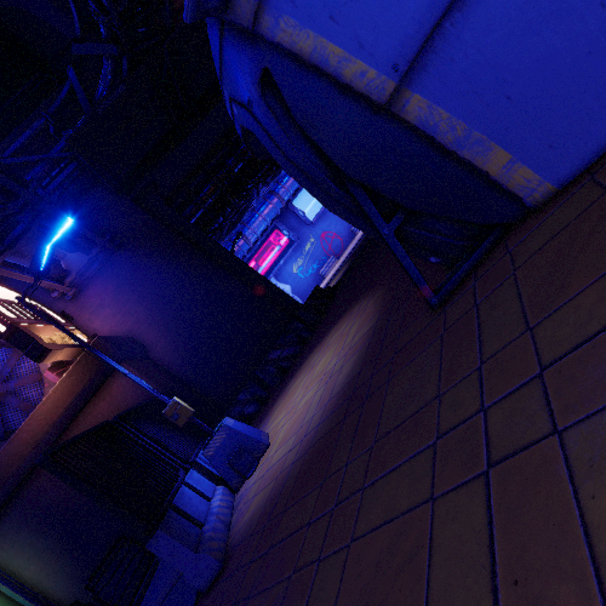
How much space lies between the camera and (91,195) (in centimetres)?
1683

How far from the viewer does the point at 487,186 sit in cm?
351

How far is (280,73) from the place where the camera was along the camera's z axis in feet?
12.3

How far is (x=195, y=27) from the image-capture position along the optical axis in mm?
14152

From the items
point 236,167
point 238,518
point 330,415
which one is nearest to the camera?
point 330,415

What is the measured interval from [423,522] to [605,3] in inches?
140

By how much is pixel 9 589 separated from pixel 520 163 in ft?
53.2

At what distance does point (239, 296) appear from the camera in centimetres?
1704

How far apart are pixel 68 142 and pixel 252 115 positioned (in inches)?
436

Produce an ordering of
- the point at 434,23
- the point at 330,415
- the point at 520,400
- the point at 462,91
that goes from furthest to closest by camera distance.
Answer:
the point at 330,415
the point at 462,91
the point at 434,23
the point at 520,400

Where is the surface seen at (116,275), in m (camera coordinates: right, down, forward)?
(-7.62, -1.15, 16.62)

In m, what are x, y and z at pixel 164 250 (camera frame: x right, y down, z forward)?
(-5.84, -2.26, 16.92)

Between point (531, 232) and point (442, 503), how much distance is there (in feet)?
8.19

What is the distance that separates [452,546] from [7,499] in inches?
601

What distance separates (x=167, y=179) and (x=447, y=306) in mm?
17552

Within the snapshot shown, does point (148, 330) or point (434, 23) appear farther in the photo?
point (148, 330)

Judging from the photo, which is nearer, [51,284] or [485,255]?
[485,255]

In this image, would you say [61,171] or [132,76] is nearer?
[132,76]

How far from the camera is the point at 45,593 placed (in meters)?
12.6

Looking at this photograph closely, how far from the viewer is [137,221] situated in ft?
55.5

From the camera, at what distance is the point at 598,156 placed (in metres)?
3.09

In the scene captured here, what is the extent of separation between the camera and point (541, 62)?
105 inches

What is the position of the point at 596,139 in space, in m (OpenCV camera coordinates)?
(2.42, -1.34, 2.98)
